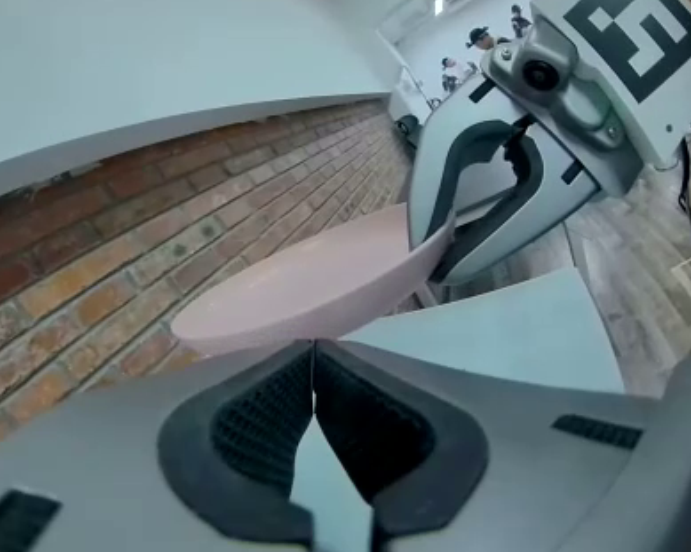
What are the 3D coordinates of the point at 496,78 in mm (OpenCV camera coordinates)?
(86, -100, 110)

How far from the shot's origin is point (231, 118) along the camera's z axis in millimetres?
590

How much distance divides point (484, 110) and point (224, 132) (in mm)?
768

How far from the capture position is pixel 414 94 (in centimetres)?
277.9

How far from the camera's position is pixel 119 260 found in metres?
0.396

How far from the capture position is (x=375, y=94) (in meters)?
1.862

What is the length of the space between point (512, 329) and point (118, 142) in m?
0.807

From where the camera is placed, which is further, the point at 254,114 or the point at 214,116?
the point at 254,114

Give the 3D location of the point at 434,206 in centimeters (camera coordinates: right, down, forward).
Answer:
(5.1, -3.7, 14.5)

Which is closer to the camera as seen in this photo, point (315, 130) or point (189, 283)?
point (189, 283)

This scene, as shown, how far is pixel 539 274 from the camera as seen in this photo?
1.505 m

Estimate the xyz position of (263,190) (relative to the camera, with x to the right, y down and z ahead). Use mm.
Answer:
(-244, -249, 741)

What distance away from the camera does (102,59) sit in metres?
0.262

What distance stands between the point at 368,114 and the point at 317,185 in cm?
129.3

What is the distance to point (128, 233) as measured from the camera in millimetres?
415

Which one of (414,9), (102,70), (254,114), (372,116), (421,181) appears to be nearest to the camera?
(421,181)

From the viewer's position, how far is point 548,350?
15.89 inches

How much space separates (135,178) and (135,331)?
0.313 metres

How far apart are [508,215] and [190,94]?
0.621 meters

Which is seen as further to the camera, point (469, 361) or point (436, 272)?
point (469, 361)

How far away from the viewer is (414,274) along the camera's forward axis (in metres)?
0.142

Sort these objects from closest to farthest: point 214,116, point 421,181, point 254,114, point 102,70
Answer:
1. point 421,181
2. point 102,70
3. point 214,116
4. point 254,114

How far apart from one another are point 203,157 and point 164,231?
9.72 inches
